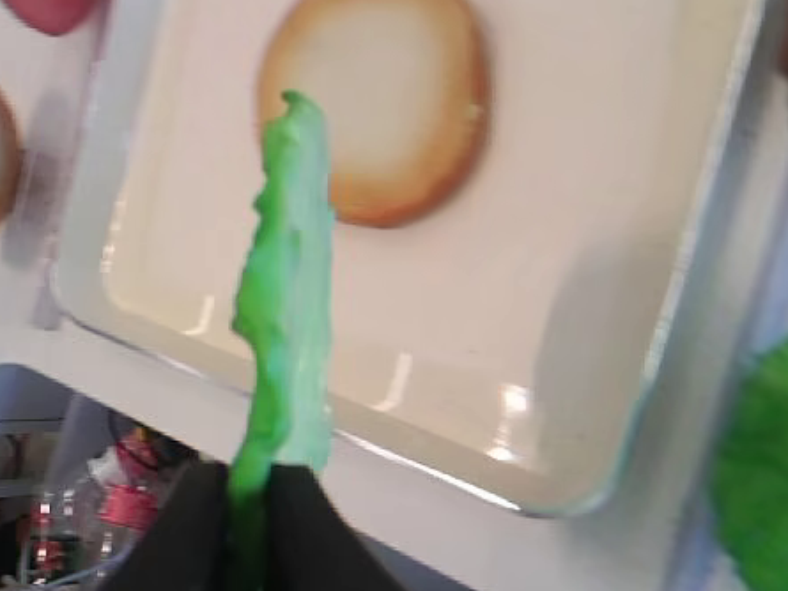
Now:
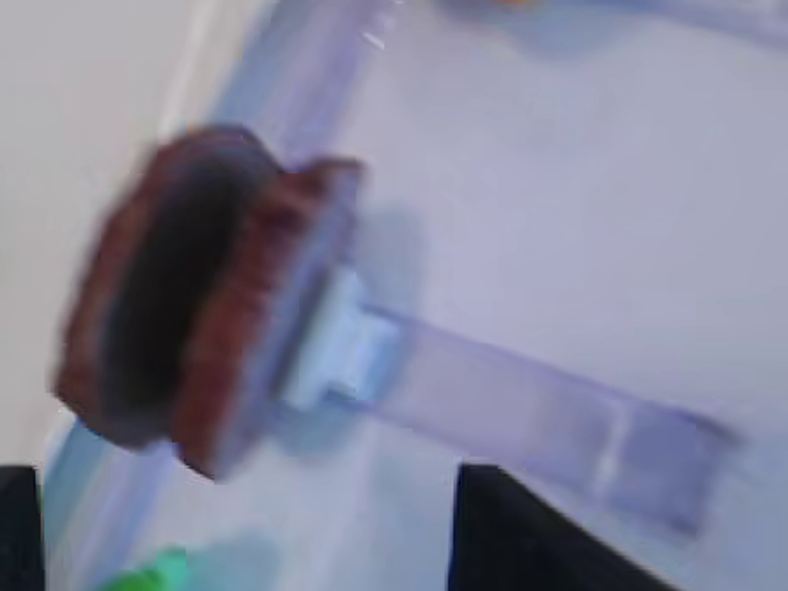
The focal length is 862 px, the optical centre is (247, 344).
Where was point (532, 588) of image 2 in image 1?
on the gripper
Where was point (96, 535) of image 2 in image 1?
[767, 321]
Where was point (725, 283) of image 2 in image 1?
out of view
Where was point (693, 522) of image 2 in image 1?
out of view
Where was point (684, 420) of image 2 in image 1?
out of view
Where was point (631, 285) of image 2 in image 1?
out of view
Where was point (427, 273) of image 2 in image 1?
out of view
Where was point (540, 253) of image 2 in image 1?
out of view
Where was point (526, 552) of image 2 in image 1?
on the gripper
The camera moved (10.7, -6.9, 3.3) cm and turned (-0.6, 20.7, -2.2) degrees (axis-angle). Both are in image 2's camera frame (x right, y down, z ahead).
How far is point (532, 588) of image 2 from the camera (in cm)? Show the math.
Match in image 1: it moves with the camera, so can't triangulate
Depth by eye ≈ 9.3 cm
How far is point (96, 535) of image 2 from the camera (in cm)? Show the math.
Match in image 1: (767, 321)
Lens distortion: small
With the camera's turn undone = (767, 321) rotated by (0.6, -20.7, 2.2) degrees = (406, 327)
Parallax in x = 406 - 96 = 310 px
Pixels from centre = 406 - 247 = 159 px
Depth = (focal length · move right - pixels from centre · move ahead) / parallax = (862 · 10.7 - 159 · 3.3) / 310 = (9223.4 - 524.7) / 310 = 8698.7 / 310 = 28.1 cm
